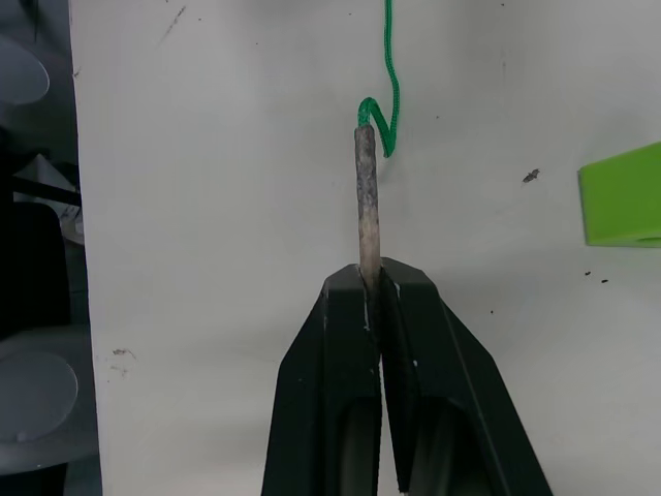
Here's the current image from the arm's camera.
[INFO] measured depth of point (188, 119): 6.1 inches.
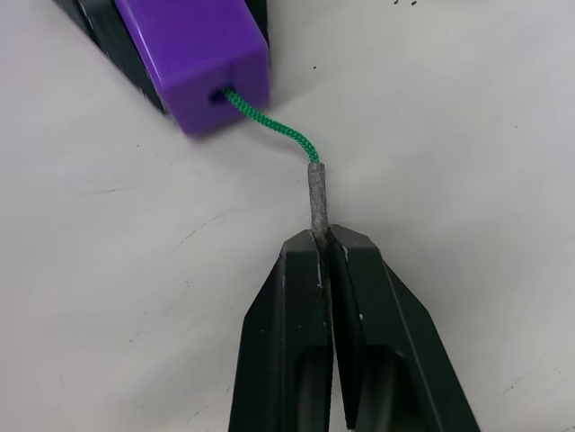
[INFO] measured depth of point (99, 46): 3.8 inches.
